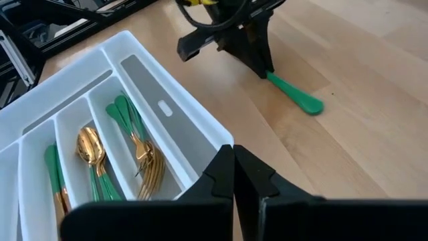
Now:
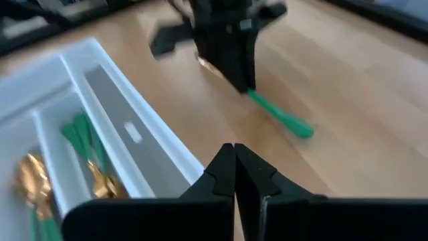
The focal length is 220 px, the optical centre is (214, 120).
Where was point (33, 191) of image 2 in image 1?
[90, 155]
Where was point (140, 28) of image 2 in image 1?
[166, 18]
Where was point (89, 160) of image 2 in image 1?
[130, 132]
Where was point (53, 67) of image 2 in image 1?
[96, 58]
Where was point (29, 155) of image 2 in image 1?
[86, 128]
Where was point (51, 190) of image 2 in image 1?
[104, 153]
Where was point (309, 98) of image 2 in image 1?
[326, 68]
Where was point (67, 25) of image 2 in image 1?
[104, 22]
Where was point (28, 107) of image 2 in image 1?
[79, 94]
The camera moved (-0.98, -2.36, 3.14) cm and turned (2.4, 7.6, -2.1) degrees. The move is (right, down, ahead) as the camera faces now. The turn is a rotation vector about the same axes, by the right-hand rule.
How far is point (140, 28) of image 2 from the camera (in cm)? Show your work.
In image 1: (166, 18)
Lens distortion: small
Corrected for the turn = (166, 18) rotated by (-2.4, -7.6, 2.1) degrees = (139, 23)
Shift in y = 23 - 28 = -5 px, too small to triangulate
Depth ≈ 51.5 cm
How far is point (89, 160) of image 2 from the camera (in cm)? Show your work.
In image 1: (130, 132)
Lens distortion: small
Corrected for the turn = (130, 132) rotated by (-2.4, -7.6, 2.1) degrees = (94, 138)
Shift in y = 138 - 160 = -22 px
Pixels from centre = 138 - 120 = 18 px
Depth = (focal length * move down - pixels from centre * move ahead) / shift = (220 * (-2.36) - 18 * 3.14) / (-22) = (-519.2 - 56.52) / (-22) = -575.72 / (-22) = 26.2 cm
